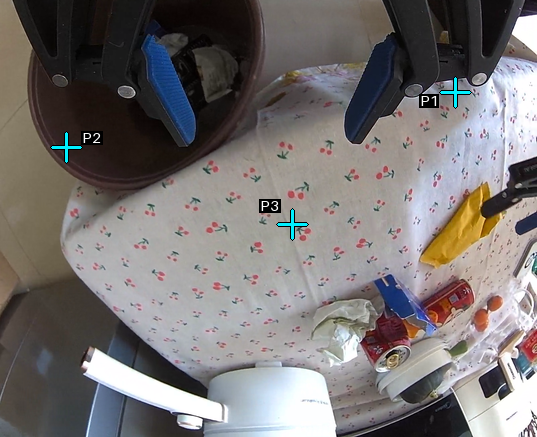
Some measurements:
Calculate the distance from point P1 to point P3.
21.1 centimetres.

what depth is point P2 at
19.5 centimetres.

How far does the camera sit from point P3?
20.9 centimetres.

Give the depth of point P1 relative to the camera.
16.5 centimetres.

